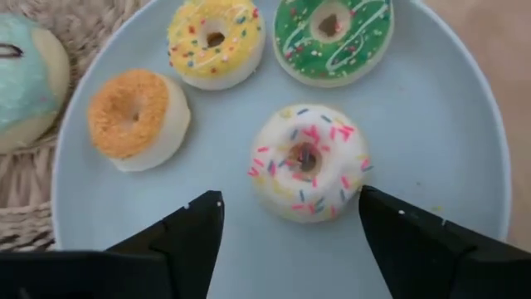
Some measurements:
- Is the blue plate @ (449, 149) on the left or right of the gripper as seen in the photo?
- right
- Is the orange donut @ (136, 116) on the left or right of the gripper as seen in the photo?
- left
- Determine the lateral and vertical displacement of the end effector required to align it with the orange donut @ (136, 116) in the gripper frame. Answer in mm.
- 69 millimeters to the left; 28 millimeters up
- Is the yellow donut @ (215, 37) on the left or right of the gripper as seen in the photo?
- left
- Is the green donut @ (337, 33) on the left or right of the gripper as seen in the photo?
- right
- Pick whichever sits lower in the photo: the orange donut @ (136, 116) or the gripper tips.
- the gripper tips
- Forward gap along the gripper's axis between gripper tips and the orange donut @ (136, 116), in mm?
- 22 millimeters
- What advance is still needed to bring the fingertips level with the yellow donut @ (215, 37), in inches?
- 1.5 inches
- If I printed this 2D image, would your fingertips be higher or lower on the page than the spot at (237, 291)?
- higher
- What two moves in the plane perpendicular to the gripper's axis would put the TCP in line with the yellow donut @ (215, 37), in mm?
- 34 millimeters to the left; 61 millimeters up
